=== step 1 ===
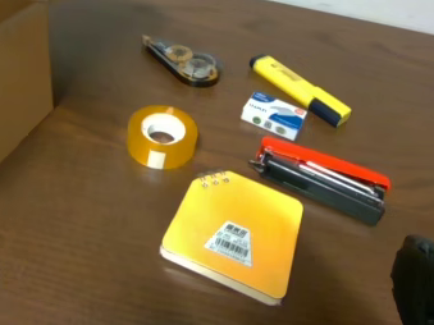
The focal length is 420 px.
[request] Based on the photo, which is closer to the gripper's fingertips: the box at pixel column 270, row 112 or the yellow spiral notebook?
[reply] the yellow spiral notebook
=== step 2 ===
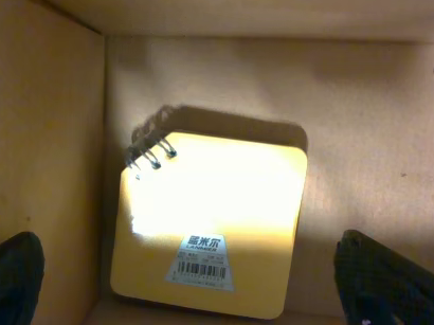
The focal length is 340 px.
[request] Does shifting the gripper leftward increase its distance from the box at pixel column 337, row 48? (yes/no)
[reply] yes
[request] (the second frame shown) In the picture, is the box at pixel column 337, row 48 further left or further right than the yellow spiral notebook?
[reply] right
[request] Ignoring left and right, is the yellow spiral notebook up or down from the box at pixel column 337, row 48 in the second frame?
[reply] down
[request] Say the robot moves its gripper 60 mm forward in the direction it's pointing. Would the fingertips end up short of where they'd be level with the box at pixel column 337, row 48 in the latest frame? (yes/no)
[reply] yes
